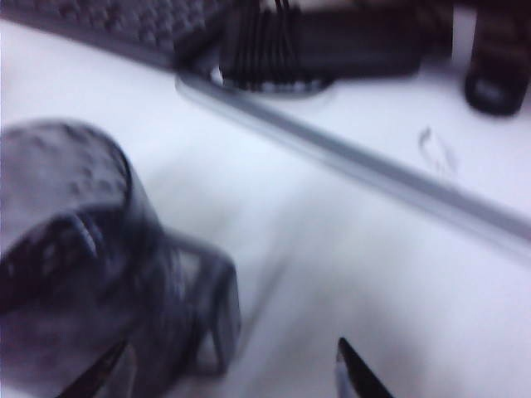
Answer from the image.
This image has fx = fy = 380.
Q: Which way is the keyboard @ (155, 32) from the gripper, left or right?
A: Left.
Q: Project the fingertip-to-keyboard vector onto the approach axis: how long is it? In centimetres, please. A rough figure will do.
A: About 27 centimeters.
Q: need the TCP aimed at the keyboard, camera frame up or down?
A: Up.
